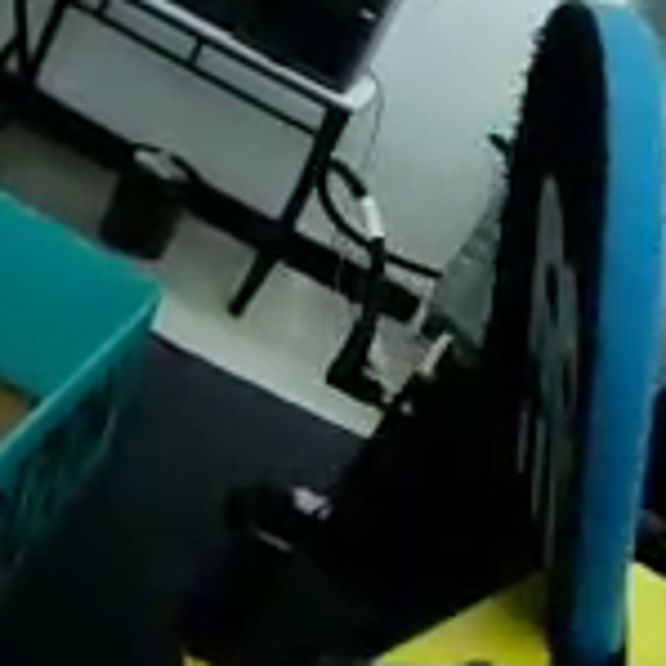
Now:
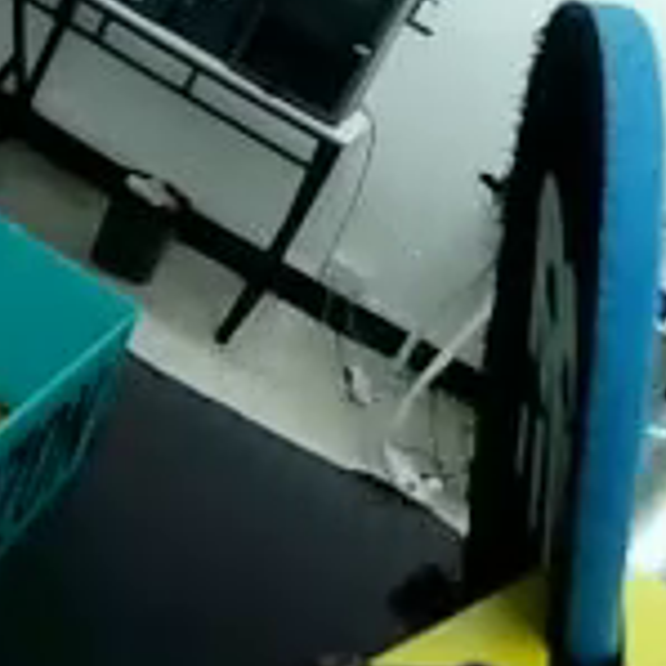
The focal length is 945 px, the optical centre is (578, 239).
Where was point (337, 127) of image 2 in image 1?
[345, 93]
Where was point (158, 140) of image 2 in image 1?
[165, 114]
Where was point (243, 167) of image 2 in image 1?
[251, 137]
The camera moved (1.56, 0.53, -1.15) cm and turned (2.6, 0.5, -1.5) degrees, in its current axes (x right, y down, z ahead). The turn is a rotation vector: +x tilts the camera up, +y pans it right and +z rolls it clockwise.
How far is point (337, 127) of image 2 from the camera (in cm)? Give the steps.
Match in image 1: (345, 93)
Lens distortion: too large to triangulate
Depth by eye ≈ 270.9 cm
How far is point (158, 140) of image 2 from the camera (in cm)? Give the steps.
Match in image 1: (165, 114)
Lens distortion: too large to triangulate
Depth by eye ≈ 313.0 cm
